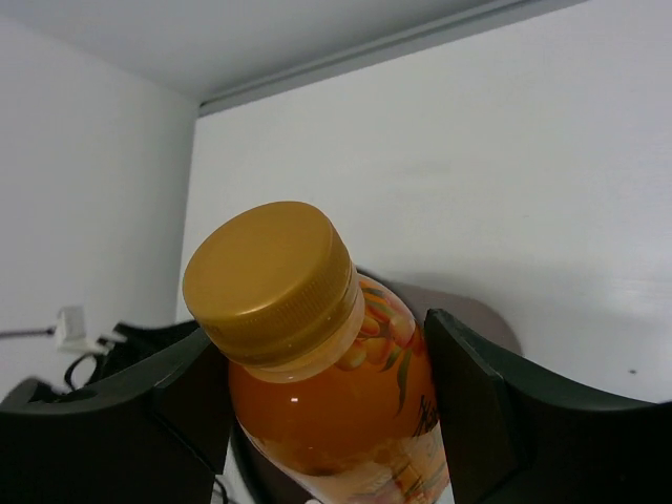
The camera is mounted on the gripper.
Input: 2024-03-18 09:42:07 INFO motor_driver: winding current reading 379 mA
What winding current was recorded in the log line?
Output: The recorded winding current was 379 mA.
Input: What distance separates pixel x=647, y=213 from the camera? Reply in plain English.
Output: Somewhere near 37.7 cm.
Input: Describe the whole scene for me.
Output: A bottle with an orange cap and a label showing orange fruit and green leaves is held between two black gripper fingers. Behind it there is a dark, rounded object against a plain white surface. On the left, some black items and a small white piece are out of focus near a pale wall.
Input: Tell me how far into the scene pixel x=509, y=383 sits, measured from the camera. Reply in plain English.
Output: Estimated at 8.0 cm.
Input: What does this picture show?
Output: It shows a black gripper holding an orange-capped bottle with fruit on its label, in front of a plain white surface.
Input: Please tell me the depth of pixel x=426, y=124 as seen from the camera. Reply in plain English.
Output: Pixel x=426, y=124 sits about 52.8 cm away.
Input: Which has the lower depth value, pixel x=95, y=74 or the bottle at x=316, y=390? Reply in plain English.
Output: Closer: the bottle at x=316, y=390
